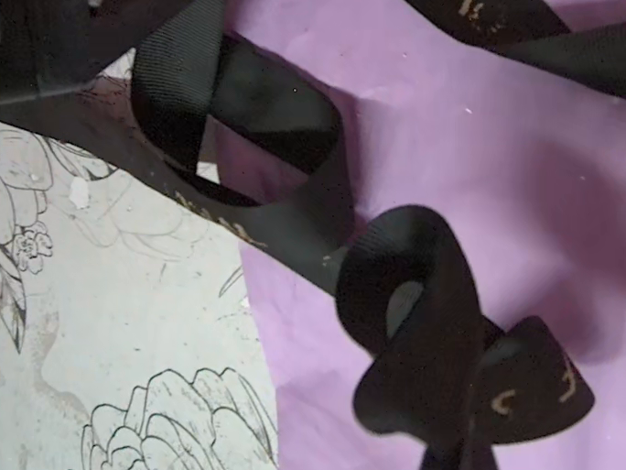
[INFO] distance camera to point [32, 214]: 12 in
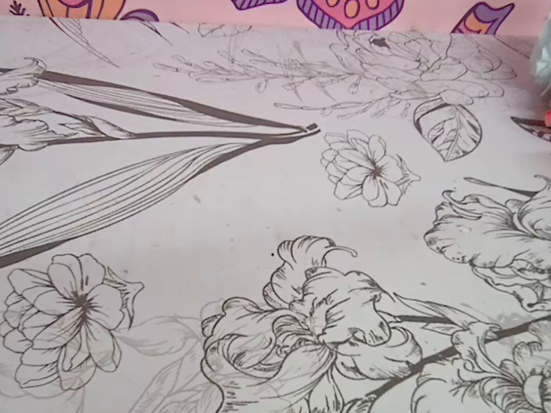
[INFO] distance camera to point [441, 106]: 15 in
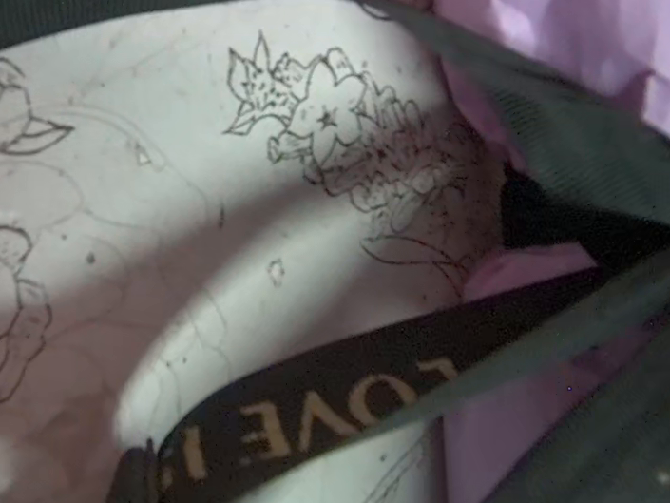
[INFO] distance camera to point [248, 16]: 4 in
